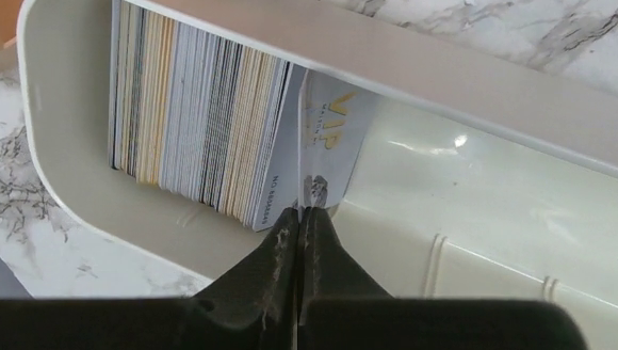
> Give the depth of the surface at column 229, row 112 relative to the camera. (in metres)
0.179 m
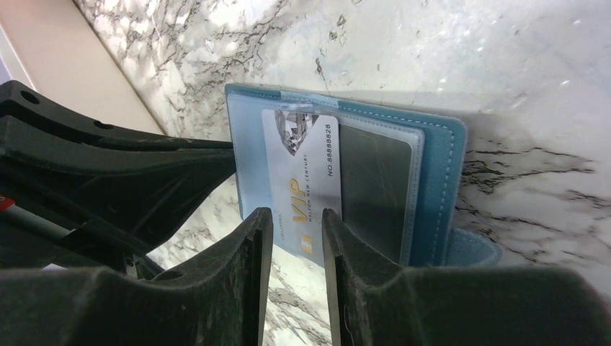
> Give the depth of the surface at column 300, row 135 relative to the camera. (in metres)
0.160 m
